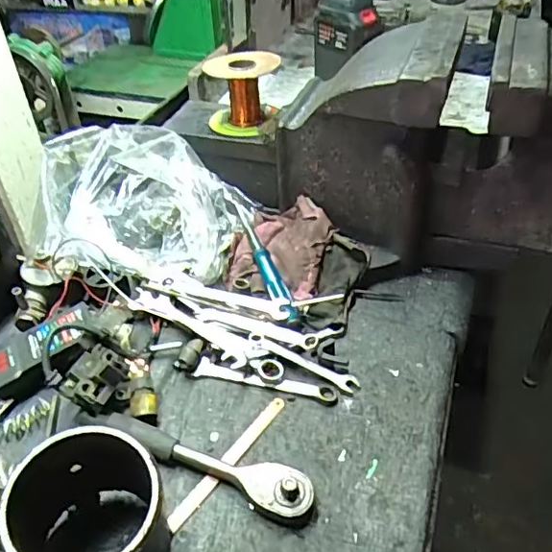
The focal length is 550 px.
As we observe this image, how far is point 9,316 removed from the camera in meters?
0.667

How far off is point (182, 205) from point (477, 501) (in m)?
1.047

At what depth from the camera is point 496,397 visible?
4.716 feet

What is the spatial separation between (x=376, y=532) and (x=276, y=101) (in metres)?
0.838

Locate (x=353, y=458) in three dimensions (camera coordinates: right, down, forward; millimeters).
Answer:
(74, 175, 533)

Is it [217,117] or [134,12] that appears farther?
[134,12]

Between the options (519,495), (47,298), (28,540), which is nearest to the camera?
(28,540)

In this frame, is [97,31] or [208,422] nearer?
[208,422]

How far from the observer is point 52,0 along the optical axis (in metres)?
1.688

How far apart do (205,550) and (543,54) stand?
57.9 cm

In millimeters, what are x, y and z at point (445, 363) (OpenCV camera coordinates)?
(187, 96, 613)

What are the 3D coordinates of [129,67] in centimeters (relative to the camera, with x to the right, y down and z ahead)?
(-39.3, -55.7, 146.6)

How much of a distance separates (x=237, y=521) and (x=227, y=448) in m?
0.070

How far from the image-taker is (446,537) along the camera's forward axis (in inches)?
49.46

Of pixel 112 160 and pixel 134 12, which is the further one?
pixel 134 12

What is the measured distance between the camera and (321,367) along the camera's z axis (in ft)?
1.959

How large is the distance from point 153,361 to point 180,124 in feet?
1.083

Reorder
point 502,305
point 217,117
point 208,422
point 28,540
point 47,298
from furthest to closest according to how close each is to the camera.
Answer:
point 502,305
point 217,117
point 47,298
point 208,422
point 28,540

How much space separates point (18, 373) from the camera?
574mm

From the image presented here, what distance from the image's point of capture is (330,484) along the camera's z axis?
1.693ft

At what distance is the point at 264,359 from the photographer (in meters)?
0.599

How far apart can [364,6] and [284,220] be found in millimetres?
493

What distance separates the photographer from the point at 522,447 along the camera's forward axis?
1.389 meters
